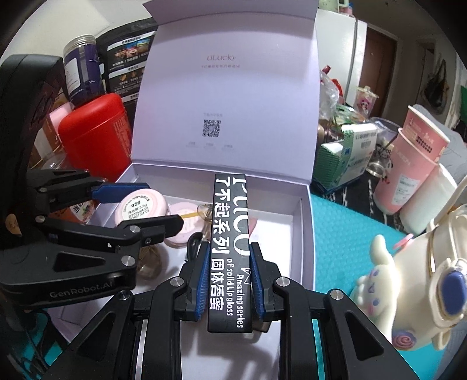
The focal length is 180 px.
The actual distance between the round pink compact located at (143,203) and the long black lip-gloss carton located at (229,300) is close to 9.7cm.
The breadth of the long black lip-gloss carton located at (229,300) is about 2.4cm.
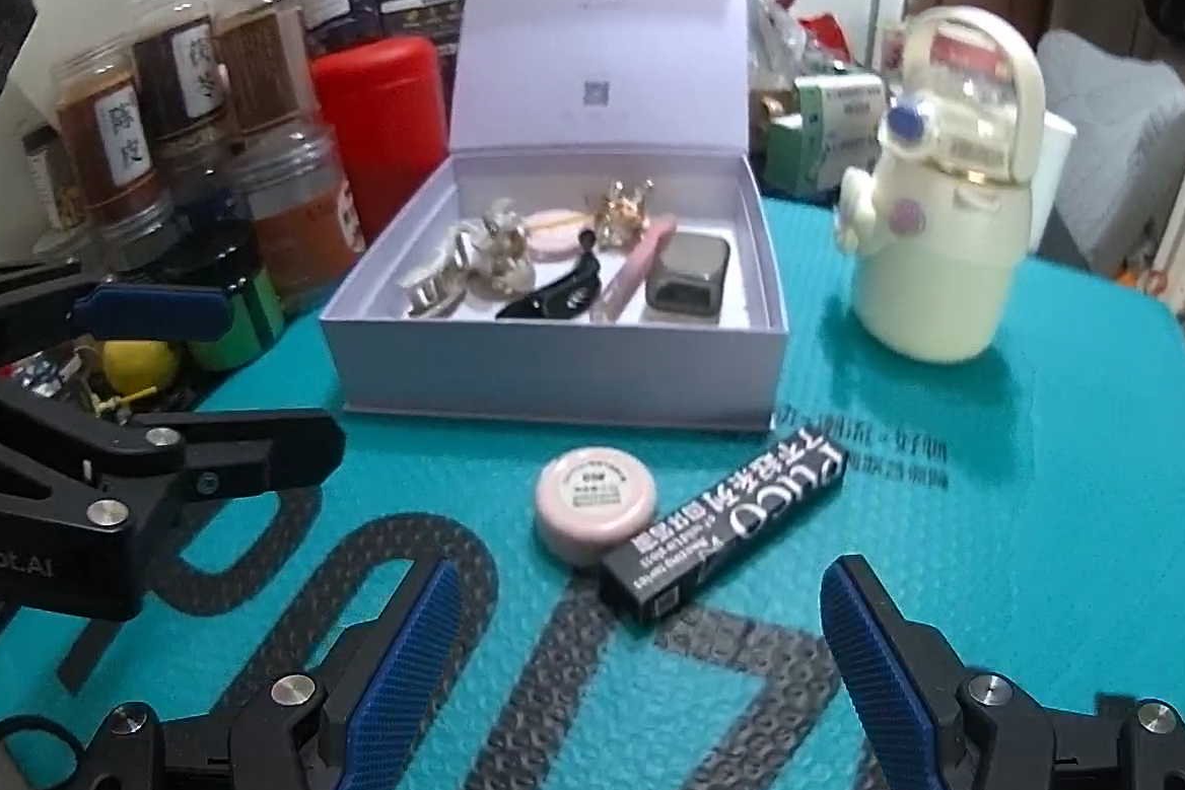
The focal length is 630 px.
The breadth of the long black lip-gloss box located at (651,573) is about 2.9cm.
